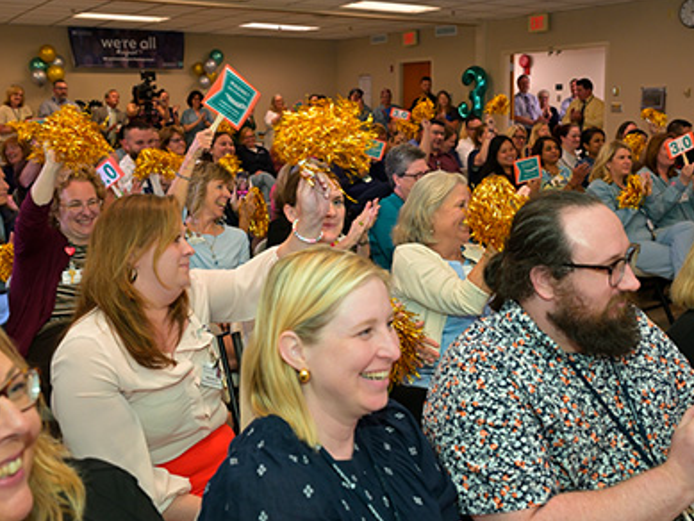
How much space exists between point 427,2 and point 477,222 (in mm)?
8961

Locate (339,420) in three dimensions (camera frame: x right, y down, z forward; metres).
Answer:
(-0.01, 0.32, 1.54)

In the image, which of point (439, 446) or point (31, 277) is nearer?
point (439, 446)

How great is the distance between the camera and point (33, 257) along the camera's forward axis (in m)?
3.40

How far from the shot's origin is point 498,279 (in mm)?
2023

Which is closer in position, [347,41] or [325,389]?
[325,389]

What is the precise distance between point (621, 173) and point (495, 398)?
476cm

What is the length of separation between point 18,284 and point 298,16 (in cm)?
1058

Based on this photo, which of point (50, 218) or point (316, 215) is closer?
point (316, 215)

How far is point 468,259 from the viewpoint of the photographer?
11.3 ft

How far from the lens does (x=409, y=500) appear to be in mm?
1516

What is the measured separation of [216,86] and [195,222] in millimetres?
1039

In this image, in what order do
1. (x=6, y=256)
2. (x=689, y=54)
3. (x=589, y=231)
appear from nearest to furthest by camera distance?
(x=589, y=231) → (x=6, y=256) → (x=689, y=54)

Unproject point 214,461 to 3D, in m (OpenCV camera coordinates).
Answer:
(-0.38, 0.58, 2.21)

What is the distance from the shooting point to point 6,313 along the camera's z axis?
151 inches

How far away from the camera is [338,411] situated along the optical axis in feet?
5.03

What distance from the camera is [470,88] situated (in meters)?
14.1

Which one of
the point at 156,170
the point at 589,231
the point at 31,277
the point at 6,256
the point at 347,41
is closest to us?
the point at 589,231

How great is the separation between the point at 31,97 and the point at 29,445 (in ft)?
49.4

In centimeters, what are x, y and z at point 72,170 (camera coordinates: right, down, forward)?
(-126, -41, 356)

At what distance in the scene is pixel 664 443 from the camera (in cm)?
188

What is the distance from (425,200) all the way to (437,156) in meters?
5.35

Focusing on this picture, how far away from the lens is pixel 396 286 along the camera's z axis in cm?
315
